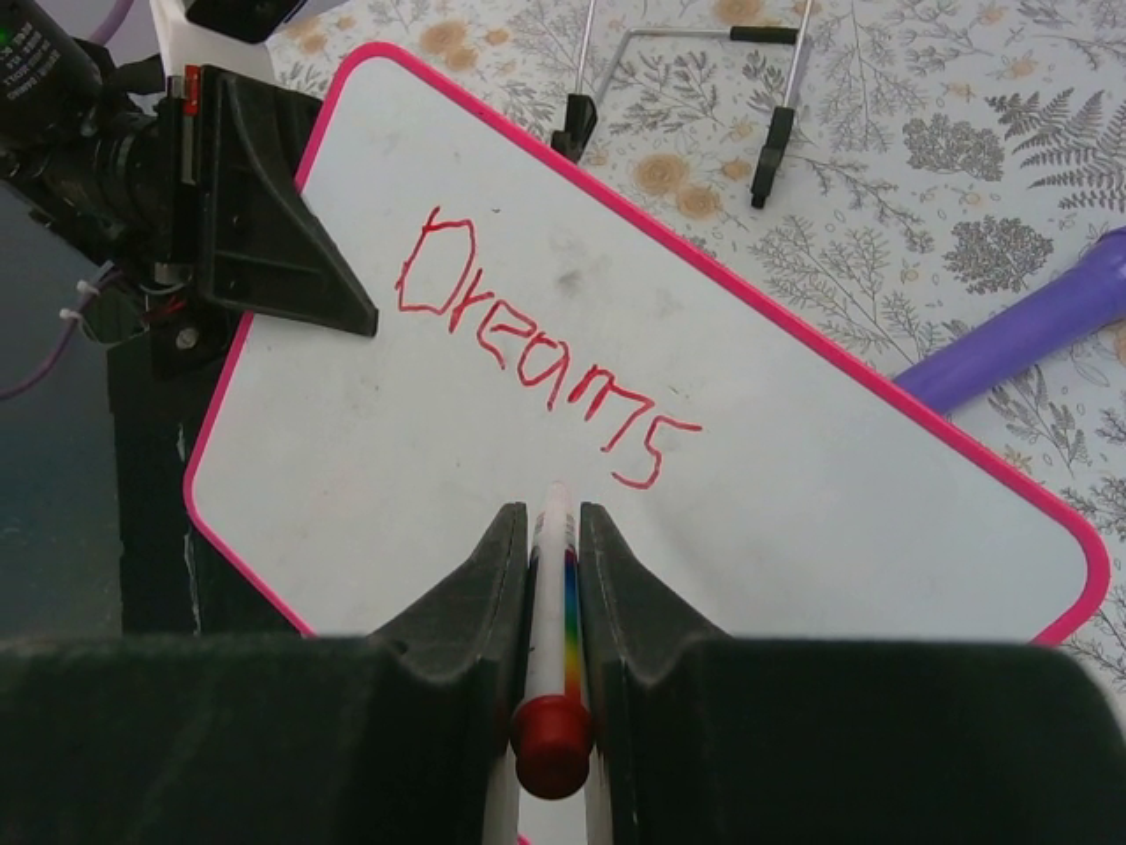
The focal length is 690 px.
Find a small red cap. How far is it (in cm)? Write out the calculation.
Position in the image: (553, 740)
Opposite edges: (551, 696), (551, 798)
Size in the image = 798 - 696 = 102 px
True size ≈ 1.2 cm
Distance = focal length · true size / size in the image = 690 · 1.2 / 102 = 8.1 cm
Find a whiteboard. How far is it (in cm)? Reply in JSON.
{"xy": [560, 342], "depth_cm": 27.6}
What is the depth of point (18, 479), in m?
0.530
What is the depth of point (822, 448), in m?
0.242
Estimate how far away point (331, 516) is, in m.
0.338
